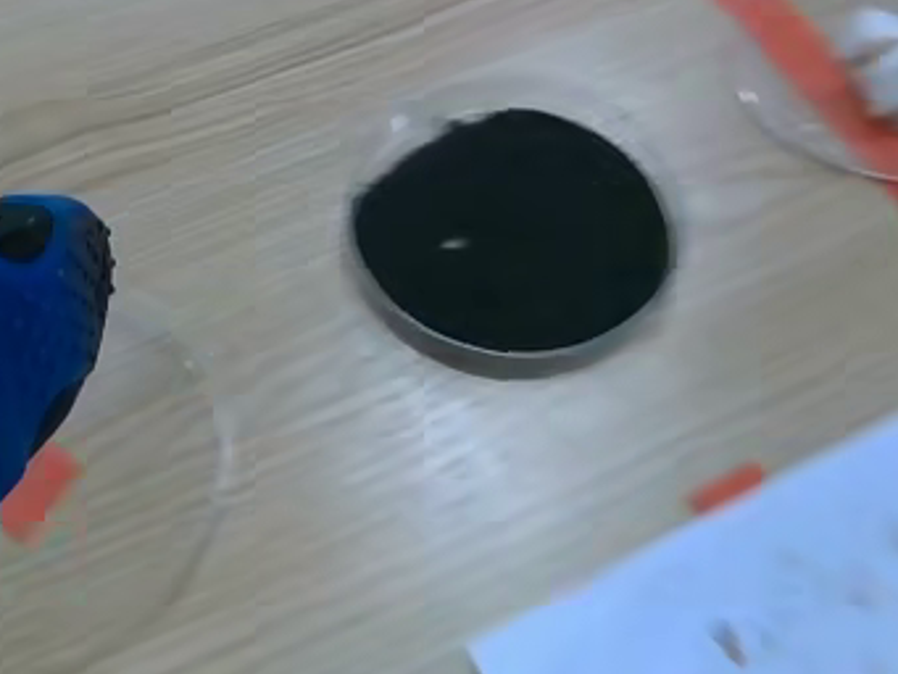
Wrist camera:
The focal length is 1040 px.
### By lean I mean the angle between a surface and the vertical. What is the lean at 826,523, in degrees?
90°

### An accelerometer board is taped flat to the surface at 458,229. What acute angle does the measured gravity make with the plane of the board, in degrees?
88°

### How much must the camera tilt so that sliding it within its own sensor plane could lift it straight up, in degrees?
61°

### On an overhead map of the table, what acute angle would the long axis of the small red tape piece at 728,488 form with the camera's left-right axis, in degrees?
27°

